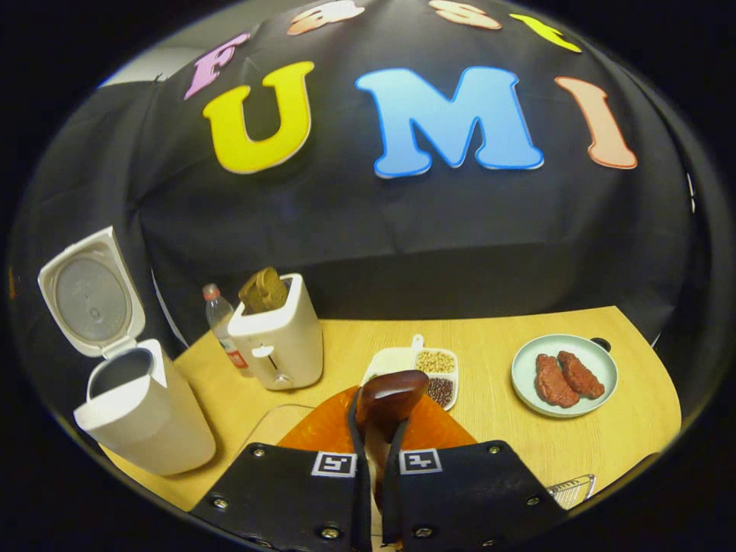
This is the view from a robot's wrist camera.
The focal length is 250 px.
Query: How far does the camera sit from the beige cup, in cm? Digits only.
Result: not in the image
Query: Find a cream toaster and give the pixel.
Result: (x=277, y=337)
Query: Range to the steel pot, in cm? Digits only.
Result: not in this picture
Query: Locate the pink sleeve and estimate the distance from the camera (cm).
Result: not in the image
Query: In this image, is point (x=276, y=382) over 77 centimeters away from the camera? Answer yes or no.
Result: no
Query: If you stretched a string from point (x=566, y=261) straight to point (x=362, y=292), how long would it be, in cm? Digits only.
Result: 46
